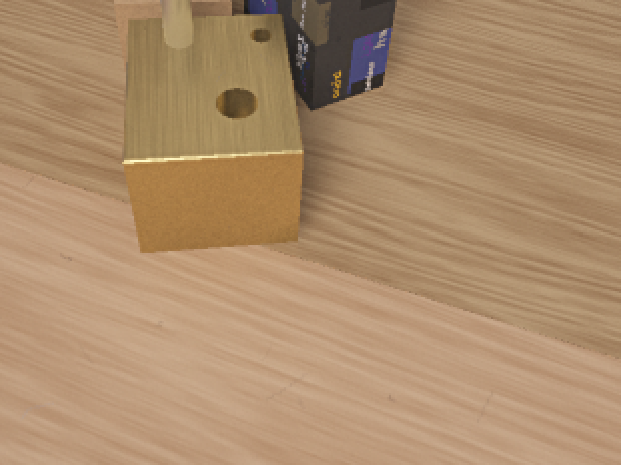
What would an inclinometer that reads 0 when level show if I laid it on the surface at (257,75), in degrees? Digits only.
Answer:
0
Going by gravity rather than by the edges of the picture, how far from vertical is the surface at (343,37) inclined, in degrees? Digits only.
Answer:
0
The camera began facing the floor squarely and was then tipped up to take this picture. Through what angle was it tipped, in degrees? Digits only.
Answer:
35
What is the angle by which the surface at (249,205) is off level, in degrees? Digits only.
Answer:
90
